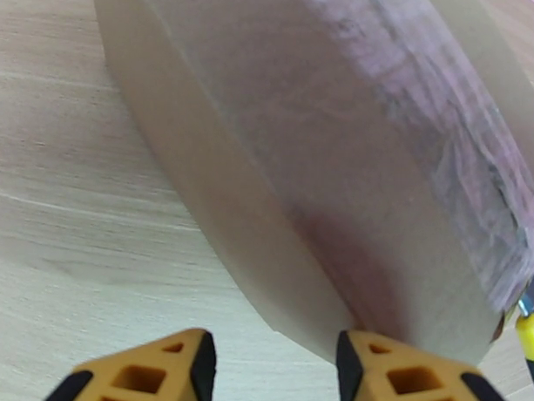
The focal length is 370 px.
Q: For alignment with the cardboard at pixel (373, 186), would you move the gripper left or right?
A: right
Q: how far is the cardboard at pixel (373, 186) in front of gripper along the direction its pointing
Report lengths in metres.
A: around 0.014 m
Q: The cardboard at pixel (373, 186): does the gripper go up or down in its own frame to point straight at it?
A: up
